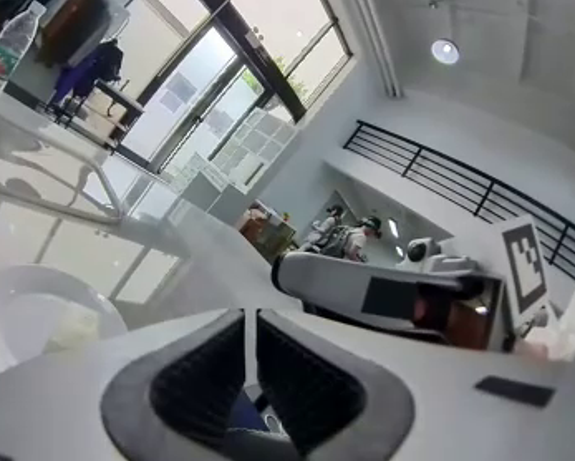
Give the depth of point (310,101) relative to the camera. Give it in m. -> approx. 4.62 meters
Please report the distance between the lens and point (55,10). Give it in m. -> approx. 1.03 meters
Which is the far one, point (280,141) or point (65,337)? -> point (280,141)
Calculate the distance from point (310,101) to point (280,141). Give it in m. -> approx. 2.07 meters
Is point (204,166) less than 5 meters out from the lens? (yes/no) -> yes
